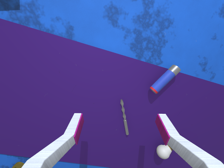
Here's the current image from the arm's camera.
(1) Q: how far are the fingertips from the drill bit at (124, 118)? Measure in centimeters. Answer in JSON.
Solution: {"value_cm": 5.3}
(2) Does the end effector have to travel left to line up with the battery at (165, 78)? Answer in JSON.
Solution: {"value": false}
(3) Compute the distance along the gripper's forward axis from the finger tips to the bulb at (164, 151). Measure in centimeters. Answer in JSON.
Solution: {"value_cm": 1.0}
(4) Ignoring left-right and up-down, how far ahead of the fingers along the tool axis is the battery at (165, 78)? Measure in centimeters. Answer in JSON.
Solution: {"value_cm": 4.9}
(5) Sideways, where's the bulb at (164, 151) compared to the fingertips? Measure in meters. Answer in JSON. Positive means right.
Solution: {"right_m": 0.083}
